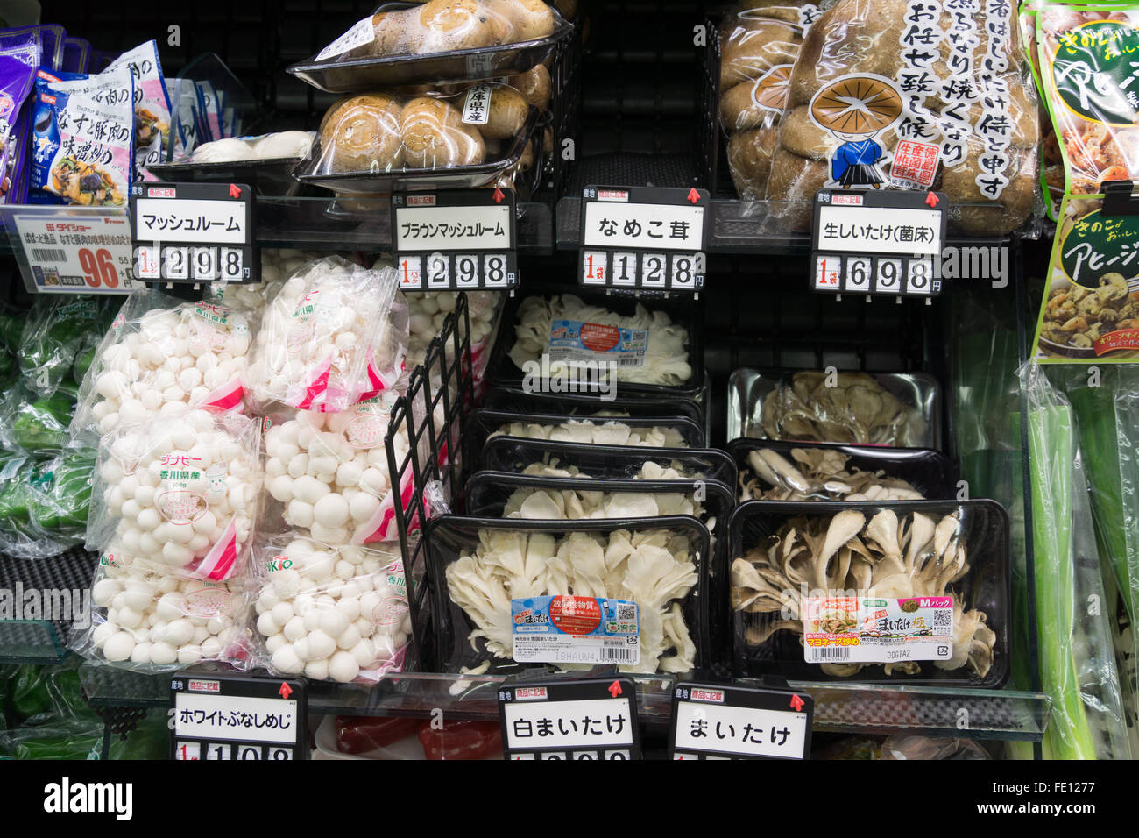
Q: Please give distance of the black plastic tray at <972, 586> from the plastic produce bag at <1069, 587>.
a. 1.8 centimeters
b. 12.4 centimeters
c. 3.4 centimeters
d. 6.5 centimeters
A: d
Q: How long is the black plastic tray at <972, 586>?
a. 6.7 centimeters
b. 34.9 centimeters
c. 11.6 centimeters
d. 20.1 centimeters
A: d
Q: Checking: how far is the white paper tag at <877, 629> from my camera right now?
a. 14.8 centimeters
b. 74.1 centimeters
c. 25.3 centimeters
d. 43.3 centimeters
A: b
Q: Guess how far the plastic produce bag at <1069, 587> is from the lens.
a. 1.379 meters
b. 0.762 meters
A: b
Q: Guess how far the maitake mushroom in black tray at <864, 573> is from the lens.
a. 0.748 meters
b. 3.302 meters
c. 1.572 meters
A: a
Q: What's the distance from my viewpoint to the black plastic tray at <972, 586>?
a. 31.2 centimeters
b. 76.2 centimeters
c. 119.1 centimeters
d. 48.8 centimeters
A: b
